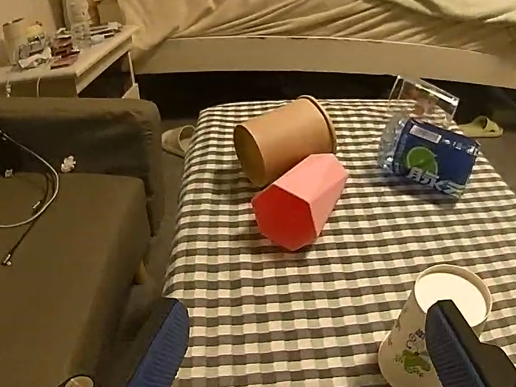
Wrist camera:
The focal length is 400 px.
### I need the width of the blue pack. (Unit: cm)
6.9

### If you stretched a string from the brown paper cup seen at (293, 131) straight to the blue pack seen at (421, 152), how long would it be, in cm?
14.3

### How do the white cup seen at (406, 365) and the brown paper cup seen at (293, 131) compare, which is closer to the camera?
white cup

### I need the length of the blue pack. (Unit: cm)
10.7

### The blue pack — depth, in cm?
43.6

